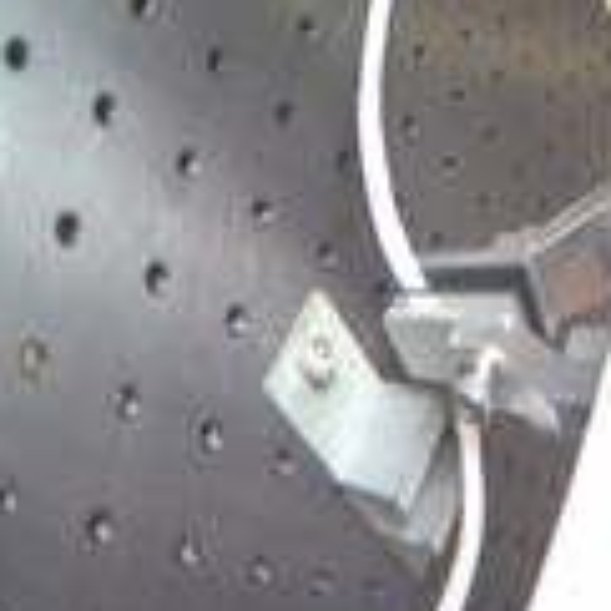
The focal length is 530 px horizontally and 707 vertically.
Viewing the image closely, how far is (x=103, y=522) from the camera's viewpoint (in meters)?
0.127

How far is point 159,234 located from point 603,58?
0.323 metres

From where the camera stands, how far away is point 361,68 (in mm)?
174

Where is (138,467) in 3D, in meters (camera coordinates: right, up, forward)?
(-0.042, -0.031, 0.127)

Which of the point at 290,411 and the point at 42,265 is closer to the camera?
the point at 42,265

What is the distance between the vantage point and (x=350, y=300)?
0.170 metres

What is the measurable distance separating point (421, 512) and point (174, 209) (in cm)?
10.2

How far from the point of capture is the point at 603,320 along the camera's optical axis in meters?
0.298

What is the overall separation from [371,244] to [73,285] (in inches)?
3.83

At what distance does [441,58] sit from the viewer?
0.202 meters

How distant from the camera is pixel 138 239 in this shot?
12.9cm

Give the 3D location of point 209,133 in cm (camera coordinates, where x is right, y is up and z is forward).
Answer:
(-2.6, 3.5, 14.1)

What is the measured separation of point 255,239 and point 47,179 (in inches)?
2.31

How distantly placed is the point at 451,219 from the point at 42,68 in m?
0.152

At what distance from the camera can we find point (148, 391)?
0.425 ft

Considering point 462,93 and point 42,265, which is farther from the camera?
point 462,93

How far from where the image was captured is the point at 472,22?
0.709 feet

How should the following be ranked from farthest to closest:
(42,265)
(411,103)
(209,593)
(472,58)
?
1. (472,58)
2. (411,103)
3. (209,593)
4. (42,265)

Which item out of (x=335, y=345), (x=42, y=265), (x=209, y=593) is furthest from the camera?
(x=335, y=345)

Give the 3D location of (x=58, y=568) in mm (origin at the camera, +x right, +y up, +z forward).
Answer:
(-60, -48, 114)

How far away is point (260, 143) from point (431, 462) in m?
0.095

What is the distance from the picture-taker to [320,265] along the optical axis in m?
0.168
